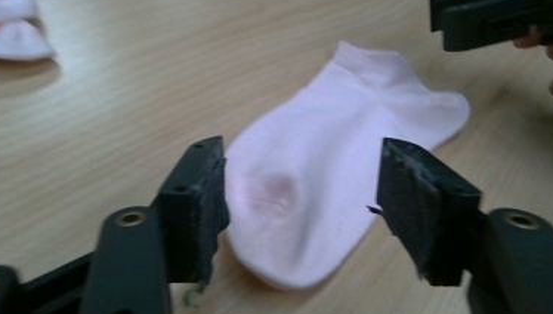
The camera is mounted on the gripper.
<question>Give me the depth of the spot at pixel (355, 15).</question>
<answer>About 28.5 centimeters.</answer>
<question>How far into the scene is the spot at pixel (490, 256), counting from the camera?</question>
<answer>Somewhere near 6.3 centimeters.</answer>
<question>Has the spot at pixel (138, 184) got more than 22 centimeters of space between it and the camera? Return a boolean.</question>
<answer>false</answer>
